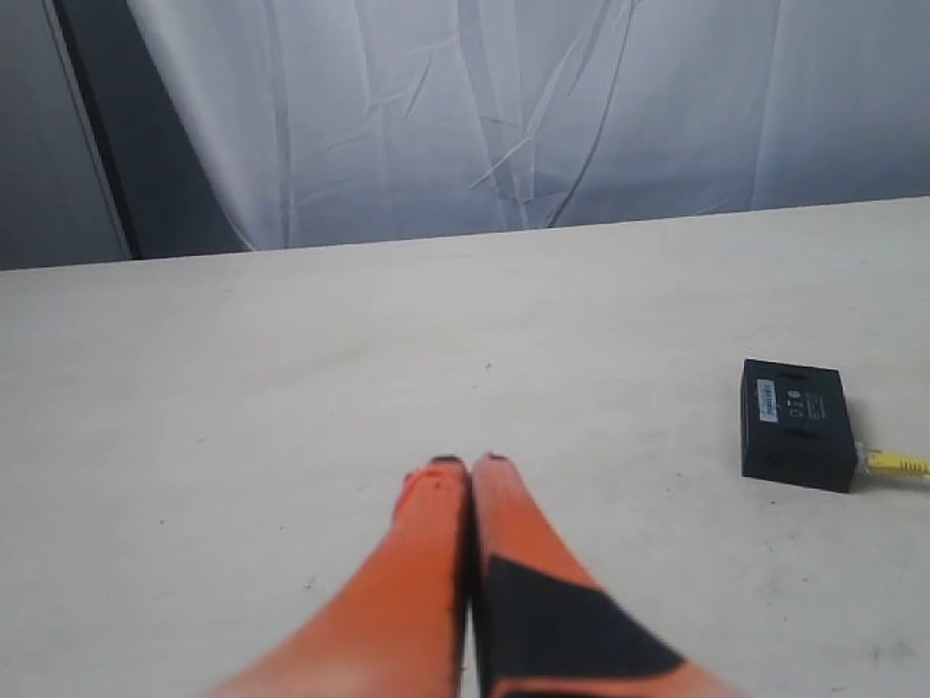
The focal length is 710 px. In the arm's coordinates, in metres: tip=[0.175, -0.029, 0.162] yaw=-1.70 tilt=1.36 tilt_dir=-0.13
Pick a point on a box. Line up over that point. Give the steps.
Box: pixel (795, 422)
Going straight down, the gripper lands: below the image
Error right in the image ≈ 0.178 m
Error up in the image ≈ 0.220 m
Image right, in the arm's axes = (cos(yaw), sin(yaw)) = (cos(-1.70), sin(-1.70)) = (-0.129, -0.992)
Image up, in the arm's axes = (-sin(yaw), cos(yaw)) = (0.992, -0.129)
Move = error right × image right + error up × image up = 0.178 × (-0.129, -0.992) + 0.220 × (0.992, -0.129) = (0.195, -0.205) m
Target = tip + move = (0.175, -0.029) + (0.195, -0.205) = (0.370, -0.234) m
Distance to move = √(0.195² + (-0.205)²) = 0.283 m
Lined up before the move (within 0.02 m)? 0.283 ≥ 0.02, so no
